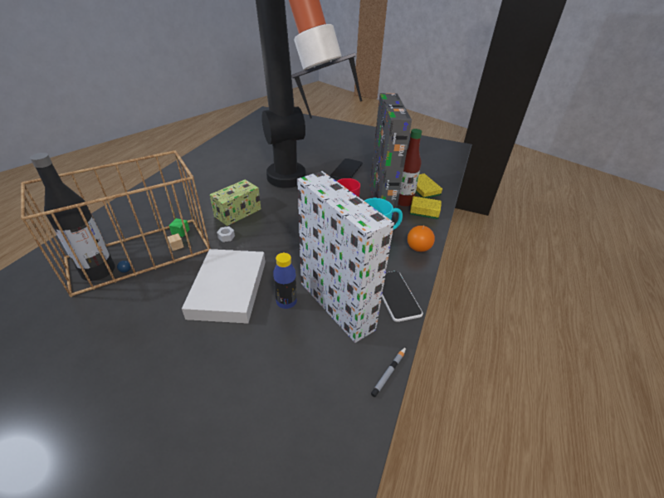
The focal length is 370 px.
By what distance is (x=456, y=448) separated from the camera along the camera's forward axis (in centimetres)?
129.4

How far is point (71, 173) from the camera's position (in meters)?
0.837

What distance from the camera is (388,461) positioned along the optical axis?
4.117 feet

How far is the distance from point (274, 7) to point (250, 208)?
1.747 ft

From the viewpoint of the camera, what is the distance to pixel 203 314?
790 millimetres

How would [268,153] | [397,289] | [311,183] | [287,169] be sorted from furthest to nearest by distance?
[268,153], [287,169], [397,289], [311,183]

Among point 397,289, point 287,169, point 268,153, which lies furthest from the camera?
point 268,153

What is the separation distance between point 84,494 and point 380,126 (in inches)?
39.18

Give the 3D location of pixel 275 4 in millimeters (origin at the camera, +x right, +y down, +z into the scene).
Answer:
(-145, -634, 968)

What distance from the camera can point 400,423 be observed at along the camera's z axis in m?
1.354

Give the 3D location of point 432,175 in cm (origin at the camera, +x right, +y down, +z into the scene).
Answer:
(35.7, -26.0, 132.1)

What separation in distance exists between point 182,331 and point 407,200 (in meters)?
0.736

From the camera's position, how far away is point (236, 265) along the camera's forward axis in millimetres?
886

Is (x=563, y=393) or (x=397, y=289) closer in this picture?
(x=397, y=289)

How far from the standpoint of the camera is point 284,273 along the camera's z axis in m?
0.773

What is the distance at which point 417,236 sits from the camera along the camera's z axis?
37.82 inches

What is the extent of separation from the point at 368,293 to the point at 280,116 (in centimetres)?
66.6

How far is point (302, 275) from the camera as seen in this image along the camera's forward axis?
86.9 centimetres

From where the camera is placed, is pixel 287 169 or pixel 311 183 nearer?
pixel 311 183

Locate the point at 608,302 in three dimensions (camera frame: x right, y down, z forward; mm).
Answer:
(1364, 264, 1841)

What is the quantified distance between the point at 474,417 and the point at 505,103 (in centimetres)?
155.8

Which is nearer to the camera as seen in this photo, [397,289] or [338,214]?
[338,214]

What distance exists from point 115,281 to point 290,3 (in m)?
0.712
